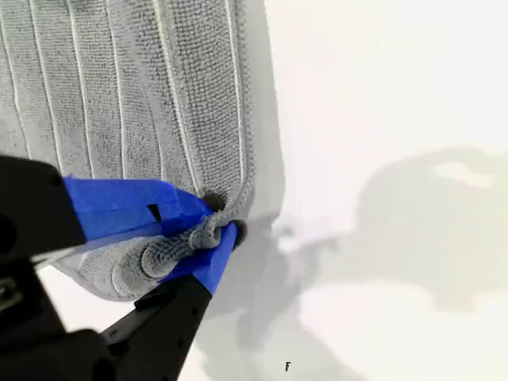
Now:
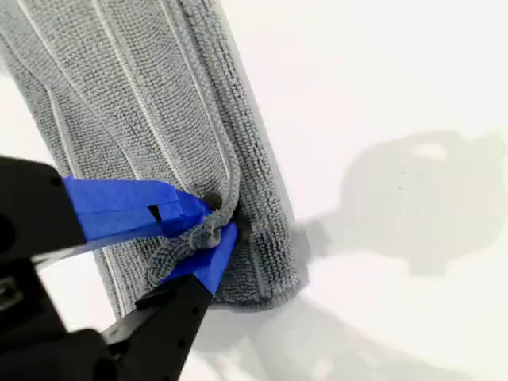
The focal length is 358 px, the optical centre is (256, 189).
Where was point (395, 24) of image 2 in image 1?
out of view
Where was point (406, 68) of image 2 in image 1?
out of view
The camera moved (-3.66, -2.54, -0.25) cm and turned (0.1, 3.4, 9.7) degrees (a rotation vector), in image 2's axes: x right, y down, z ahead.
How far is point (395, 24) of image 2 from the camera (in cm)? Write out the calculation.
In image 1: out of view, so can't triangulate
Depth ≈ 11.6 cm
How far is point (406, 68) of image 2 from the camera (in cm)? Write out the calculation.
In image 1: out of view, so can't triangulate
Depth ≈ 12.0 cm
